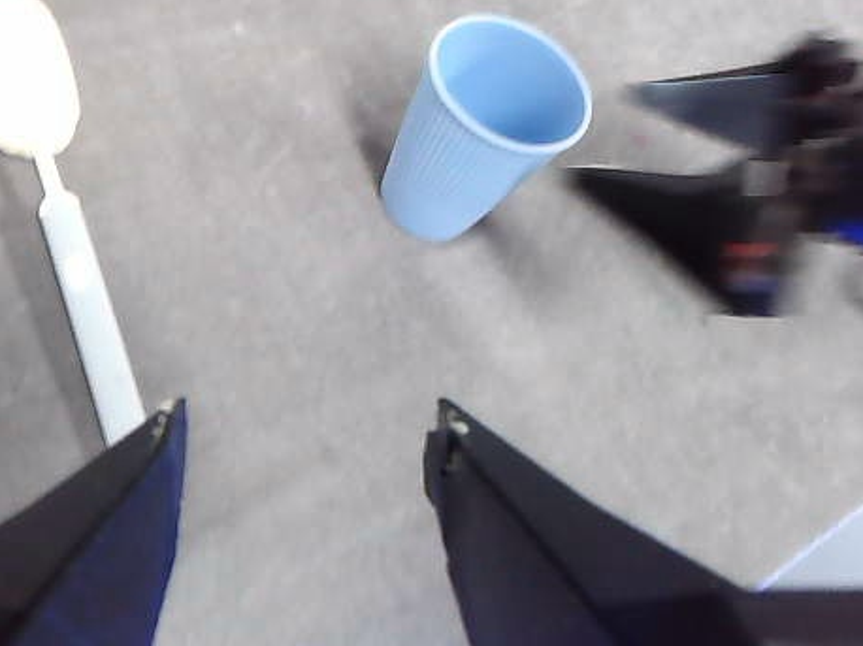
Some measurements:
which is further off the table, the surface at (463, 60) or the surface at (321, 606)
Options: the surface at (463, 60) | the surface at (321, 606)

the surface at (463, 60)

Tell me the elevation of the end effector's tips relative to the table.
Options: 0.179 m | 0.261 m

0.261 m

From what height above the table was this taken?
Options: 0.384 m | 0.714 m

0.384 m

